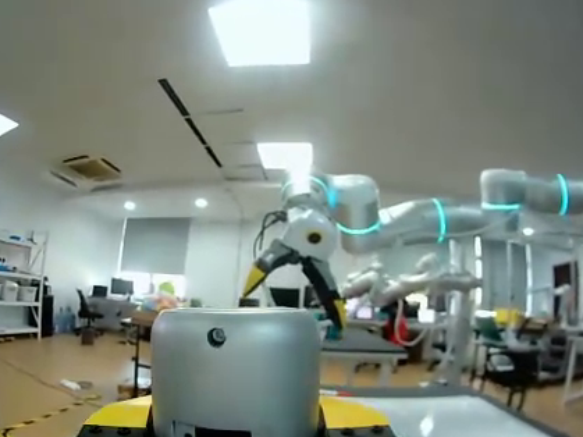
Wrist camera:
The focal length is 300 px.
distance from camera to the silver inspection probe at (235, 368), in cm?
Maybe 6.6 centimeters.
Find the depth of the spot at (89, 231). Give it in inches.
About 186.1 inches.
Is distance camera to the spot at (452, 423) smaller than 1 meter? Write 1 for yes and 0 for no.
1
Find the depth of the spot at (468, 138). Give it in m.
The depth is 2.624 meters.
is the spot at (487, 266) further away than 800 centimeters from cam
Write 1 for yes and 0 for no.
0
